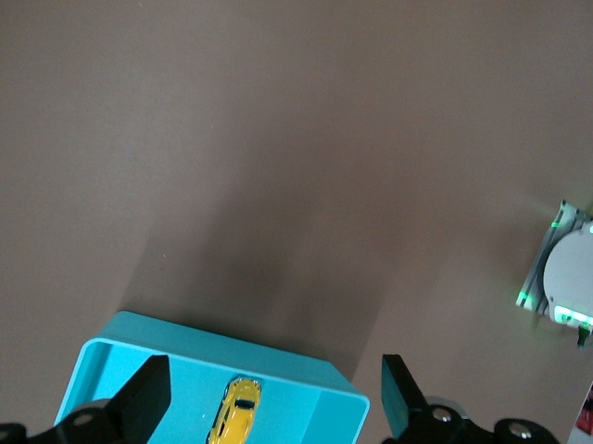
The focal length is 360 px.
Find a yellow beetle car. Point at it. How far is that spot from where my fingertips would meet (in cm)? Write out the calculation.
Where the fingertips would meet: pixel (276, 361), depth ≈ 16.4 cm
Yellow beetle car: pixel (235, 413), depth ≈ 44.3 cm
Forward = object depth − fingertip depth = 44.3 − 16.4 = 27.9 cm
Right of the fingertips ≈ -6.9 cm
Down from the fingertips ≈ 17.0 cm
Straight-line distance = √(forward² + right² + down²) = √(27.9² + (-6.9)² + 17.0²) = 33.4 cm
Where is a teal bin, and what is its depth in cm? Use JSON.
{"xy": [232, 343], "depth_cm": 44.8}
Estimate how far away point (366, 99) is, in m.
0.48
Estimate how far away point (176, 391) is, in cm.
45.7
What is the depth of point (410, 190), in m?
0.52
